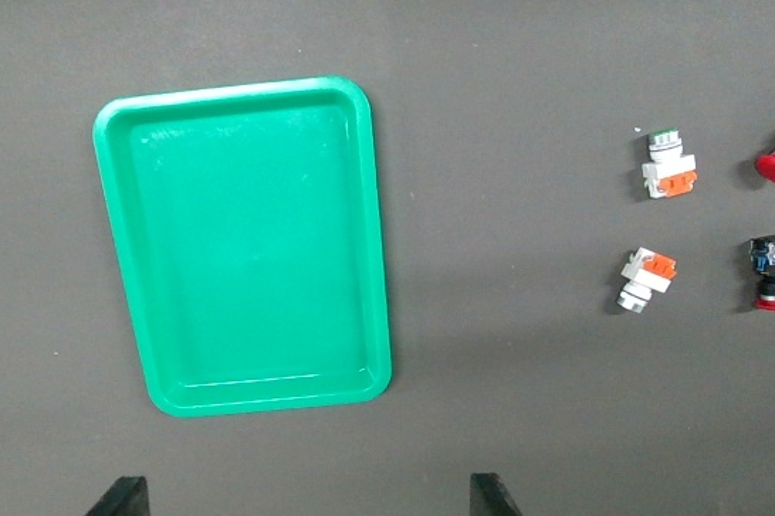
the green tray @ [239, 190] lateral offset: Left 10.0 centimetres.
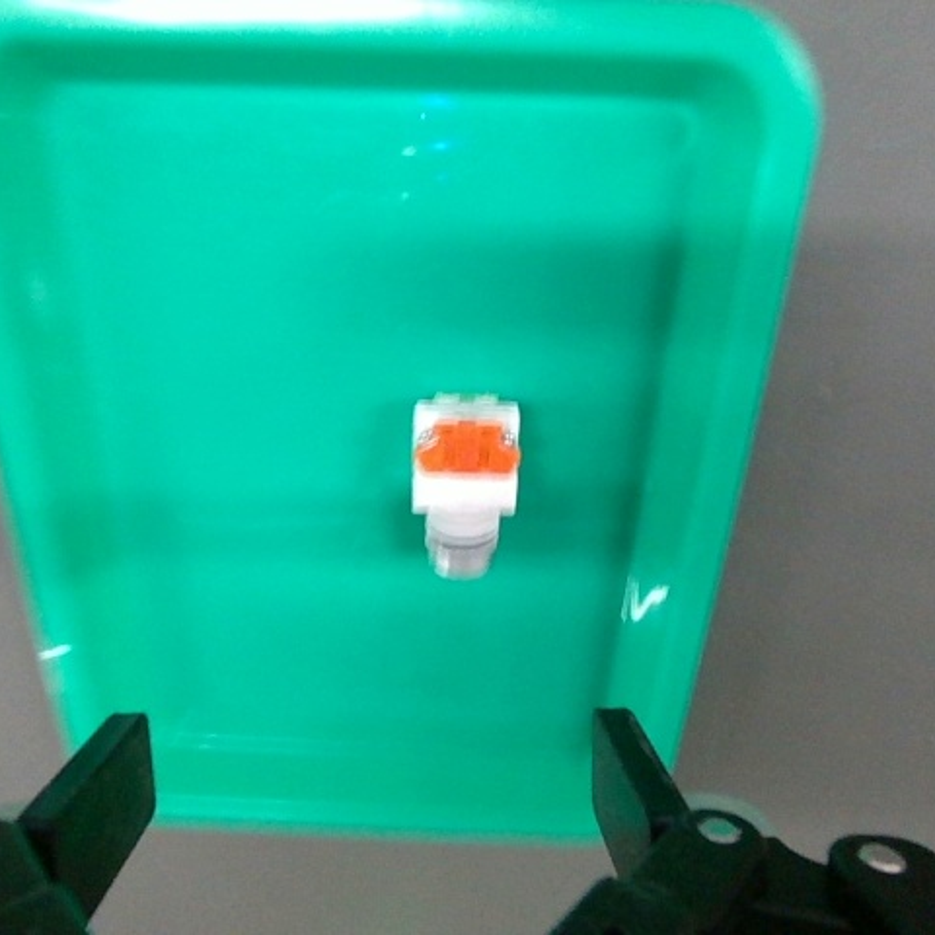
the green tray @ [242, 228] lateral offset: Left 5.1 centimetres.
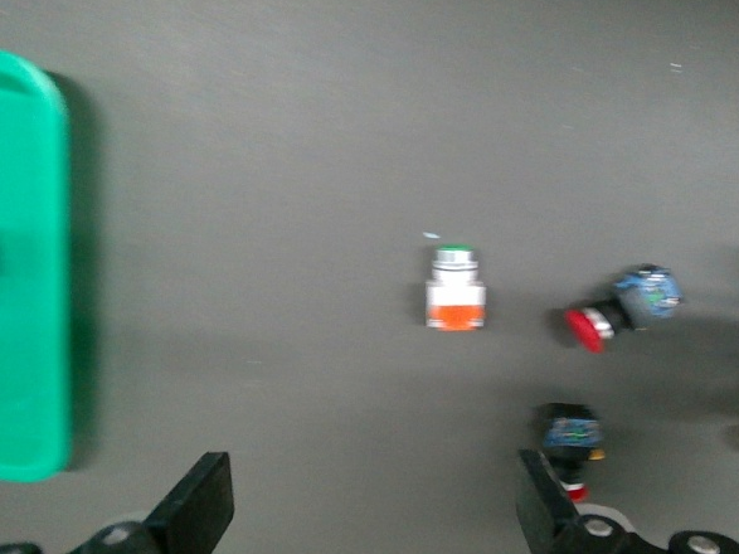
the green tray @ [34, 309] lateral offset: Left 29.4 centimetres.
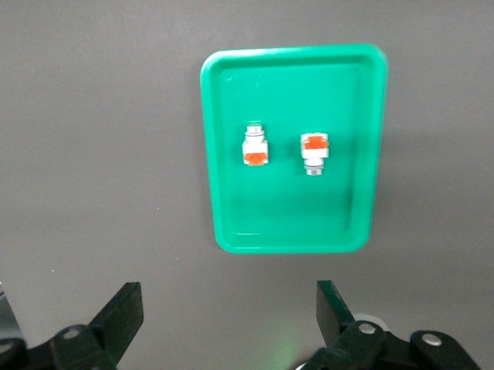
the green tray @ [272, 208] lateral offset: Right 5.0 centimetres.
